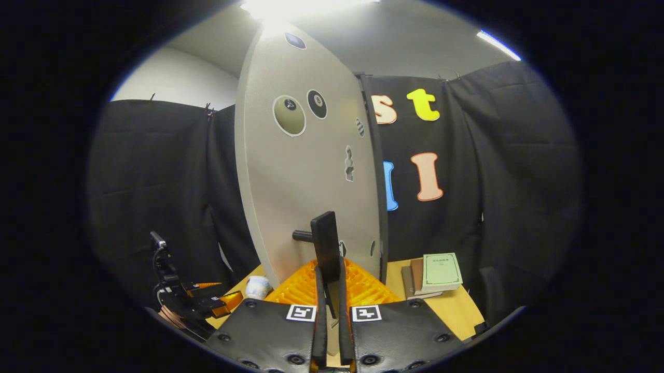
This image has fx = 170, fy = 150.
[request] how far away is the spot at pixel [439, 220] from the camera in this shot
A) 383 millimetres
B) 562 millimetres
C) 826 millimetres
D) 1213 millimetres
[reply] C
[request] Which of the spot at pixel [230, 277] and the spot at pixel [304, 273] is at the greater distance from the camera?
A) the spot at pixel [304, 273]
B) the spot at pixel [230, 277]
[reply] B
[request] How far back is the spot at pixel [420, 255] relative to the spot at pixel [314, 293], as seen by the camera?
A) 1299 millimetres
B) 457 millimetres
C) 271 millimetres
D) 770 millimetres
[reply] D
[request] Does the spot at pixel [379, 98] fall at a range of less than 470 millimetres from the camera?
A) No
B) Yes
[reply] A
[request] What distance separates the spot at pixel [407, 111] from the camera?
A) 830 millimetres
B) 437 millimetres
[reply] A
